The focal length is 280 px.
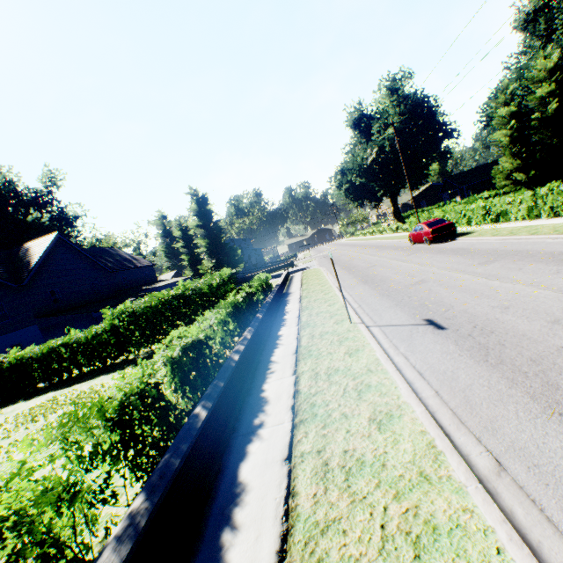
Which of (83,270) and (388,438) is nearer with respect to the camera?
(388,438)

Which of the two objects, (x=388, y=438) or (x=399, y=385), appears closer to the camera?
(x=388, y=438)

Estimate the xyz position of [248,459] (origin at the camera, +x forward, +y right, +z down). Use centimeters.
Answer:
(439, -51, 278)

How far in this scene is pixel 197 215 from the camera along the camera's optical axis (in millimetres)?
42406

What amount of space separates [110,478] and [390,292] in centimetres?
1049

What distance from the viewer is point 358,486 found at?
3.32 meters

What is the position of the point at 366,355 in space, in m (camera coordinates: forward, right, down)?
(6.50, 1.96, 1.72)

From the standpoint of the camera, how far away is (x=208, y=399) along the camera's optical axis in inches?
205

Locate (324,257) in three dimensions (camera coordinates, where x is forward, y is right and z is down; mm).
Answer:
(41750, 6328, -3588)

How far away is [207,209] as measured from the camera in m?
41.9

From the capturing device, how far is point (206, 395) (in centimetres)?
537

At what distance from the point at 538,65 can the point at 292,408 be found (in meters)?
42.6

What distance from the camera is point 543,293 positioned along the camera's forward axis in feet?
22.8

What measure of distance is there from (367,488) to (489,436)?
1.71 metres

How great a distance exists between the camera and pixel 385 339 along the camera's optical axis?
7.33 m

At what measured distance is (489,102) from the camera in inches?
1207

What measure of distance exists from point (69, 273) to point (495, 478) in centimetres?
3367

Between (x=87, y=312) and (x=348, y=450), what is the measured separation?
81.6 ft

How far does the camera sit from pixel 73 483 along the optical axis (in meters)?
3.05

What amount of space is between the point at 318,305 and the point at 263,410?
7.62 metres

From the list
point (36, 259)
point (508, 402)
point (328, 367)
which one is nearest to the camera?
point (508, 402)

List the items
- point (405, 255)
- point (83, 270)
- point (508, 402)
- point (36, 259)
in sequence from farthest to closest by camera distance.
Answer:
point (83, 270) → point (36, 259) → point (405, 255) → point (508, 402)

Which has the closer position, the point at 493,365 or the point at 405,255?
the point at 493,365
